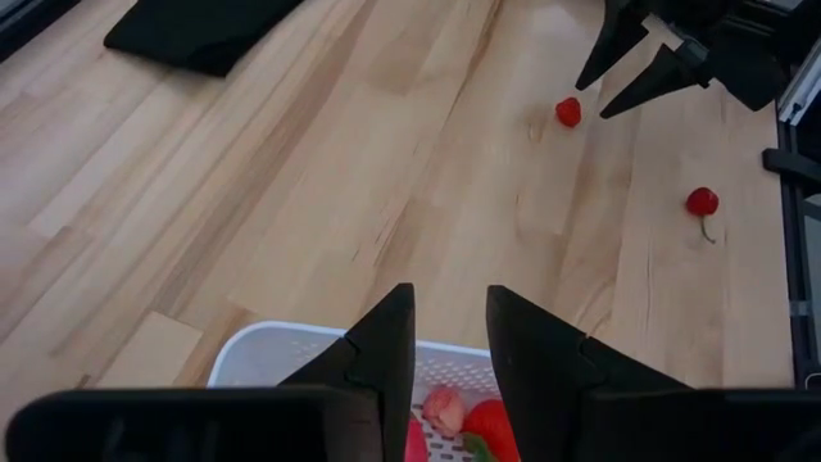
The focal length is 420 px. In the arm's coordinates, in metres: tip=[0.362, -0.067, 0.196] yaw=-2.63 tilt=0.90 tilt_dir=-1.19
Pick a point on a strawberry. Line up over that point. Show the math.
Strawberry: at (485, 421)
Where the gripper would land: (382, 413)
Gap right in the image ≈ 0.060 m
Gap up in the image ≈ -0.008 m
Image right, in the arm's axes = (cos(yaw), sin(yaw)) = (cos(-2.63), sin(-2.63)) = (-0.872, -0.490)
Image up, in the arm's axes = (-sin(yaw), cos(yaw)) = (0.490, -0.872)
Move = gap right * image right + gap up * image up = 0.060 * (-0.872, -0.490) + (-0.008) * (0.490, -0.872) = (-0.056, -0.022) m
Target = tip + move = (0.362, -0.067) + (-0.056, -0.022) = (0.306, -0.089) m
Distance to move = sqrt((-0.056)^2 + (-0.022)^2) = 0.060 m
Lined up before the move (within 0.02 m)? 0.060 >= 0.02, so no
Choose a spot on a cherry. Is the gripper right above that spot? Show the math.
Cherry: at (702, 199)
Where the gripper would land: (382, 413)
Gap right in the image ≈ 0.282 m
Gap up in the image ≈ 0.182 m
Image right, in the arm's axes = (cos(yaw), sin(yaw)) = (cos(-2.63), sin(-2.63)) = (-0.872, -0.490)
Image up, in the arm's axes = (-sin(yaw), cos(yaw)) = (0.490, -0.872)
Move = gap right * image right + gap up * image up = 0.282 * (-0.872, -0.490) + 0.182 * (0.490, -0.872) = (-0.157, -0.297) m
Target = tip + move = (0.362, -0.067) + (-0.157, -0.297) = (0.205, -0.364) m
Distance to move = sqrt((-0.157)^2 + (-0.297)^2) = 0.336 m
Lined up (within 0.02 m)? 0.336 >= 0.02, so no
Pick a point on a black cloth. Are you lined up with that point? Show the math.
Black cloth: at (193, 34)
Where the gripper would land: (382, 413)
Gap right in the image ≈ -0.196 m
Gap up in the image ≈ 0.321 m
Image right, in the arm's axes = (cos(yaw), sin(yaw)) = (cos(-2.63), sin(-2.63)) = (-0.872, -0.490)
Image up, in the arm's axes = (-sin(yaw), cos(yaw)) = (0.490, -0.872)
Move = gap right * image right + gap up * image up = -0.196 * (-0.872, -0.490) + 0.321 * (0.490, -0.872) = (0.328, -0.184) m
Target = tip + move = (0.362, -0.067) + (0.328, -0.184) = (0.690, -0.251) m
Distance to move = sqrt(0.328^2 + (-0.184)^2) = 0.376 m
Lined up (within 0.02 m)? 0.376 >= 0.02, so no
